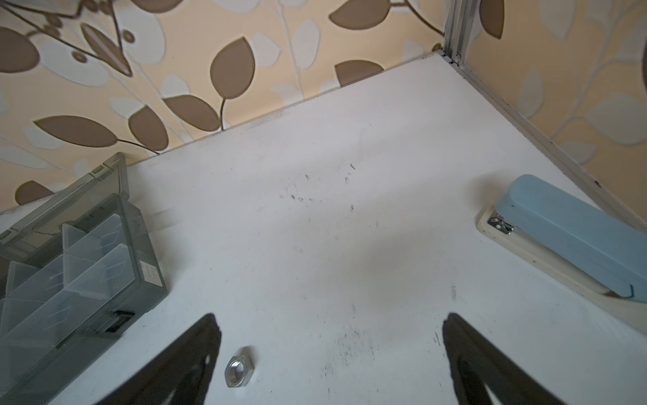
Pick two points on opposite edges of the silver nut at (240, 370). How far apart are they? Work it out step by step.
True span ≈ 3.1 cm
Edges: (224, 370), (253, 370)
Apparent span = 253 − 224 = 29 px
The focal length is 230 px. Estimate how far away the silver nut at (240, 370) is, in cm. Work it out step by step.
Depth = focal length × true span ÷ apparent span = 230 × 3.1 ÷ 29 = 24.6 cm
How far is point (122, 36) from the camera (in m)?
0.366
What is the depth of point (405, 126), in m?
0.364
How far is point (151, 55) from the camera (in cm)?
39.3
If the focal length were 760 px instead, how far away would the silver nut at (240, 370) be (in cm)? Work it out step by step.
Depth = focal length × true span ÷ apparent span = 760 × 3.1 ÷ 29 = 81.2 cm
